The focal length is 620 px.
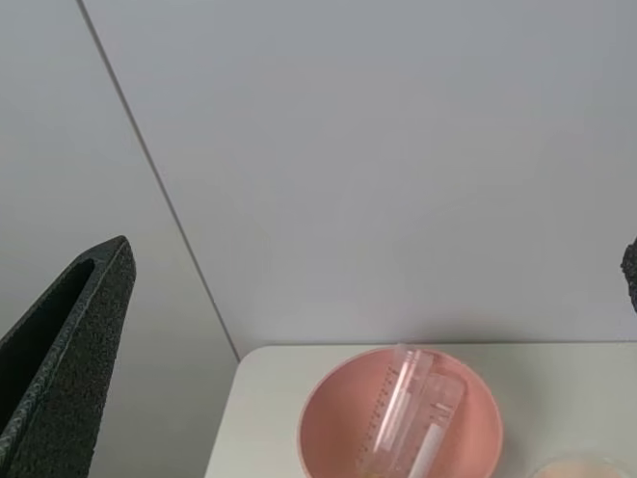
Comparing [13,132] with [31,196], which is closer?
[13,132]

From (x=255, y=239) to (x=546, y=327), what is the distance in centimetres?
27.0

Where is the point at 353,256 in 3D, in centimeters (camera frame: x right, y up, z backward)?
(3.0, -1.6, -53.0)

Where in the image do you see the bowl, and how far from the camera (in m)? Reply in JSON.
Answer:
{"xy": [323, 476], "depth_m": 0.465}

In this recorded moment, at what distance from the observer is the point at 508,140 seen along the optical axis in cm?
43.1

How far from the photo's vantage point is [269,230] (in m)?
0.522

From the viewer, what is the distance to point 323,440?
48.5 cm

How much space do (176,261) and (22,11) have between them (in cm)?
23.1

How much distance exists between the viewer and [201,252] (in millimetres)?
547

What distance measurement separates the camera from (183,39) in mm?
416

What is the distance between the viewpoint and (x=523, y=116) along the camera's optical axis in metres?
0.418

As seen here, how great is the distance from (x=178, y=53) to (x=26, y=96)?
0.122m

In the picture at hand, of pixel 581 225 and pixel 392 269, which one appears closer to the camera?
pixel 581 225

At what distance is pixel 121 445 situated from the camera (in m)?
0.808

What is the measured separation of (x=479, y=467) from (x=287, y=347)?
0.816 ft

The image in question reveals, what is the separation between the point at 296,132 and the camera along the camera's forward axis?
0.454 meters

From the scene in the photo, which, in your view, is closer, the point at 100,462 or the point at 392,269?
the point at 392,269

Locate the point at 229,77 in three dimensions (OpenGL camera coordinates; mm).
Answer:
(-60, 109, -430)
